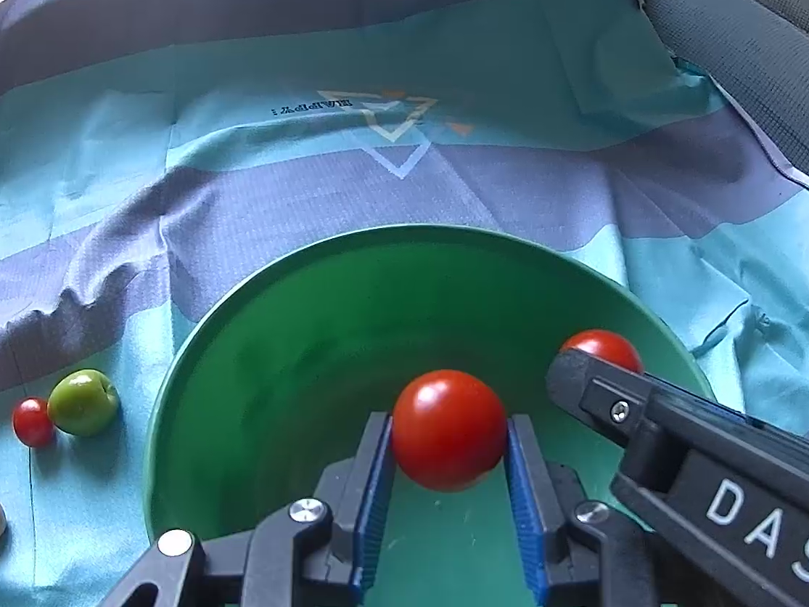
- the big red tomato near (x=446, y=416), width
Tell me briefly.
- Probably around 29 millimetres.
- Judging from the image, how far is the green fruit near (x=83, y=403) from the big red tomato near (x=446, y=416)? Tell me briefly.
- It comes to 188 millimetres.
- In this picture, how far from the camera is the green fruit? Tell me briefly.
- 158 millimetres from the camera.
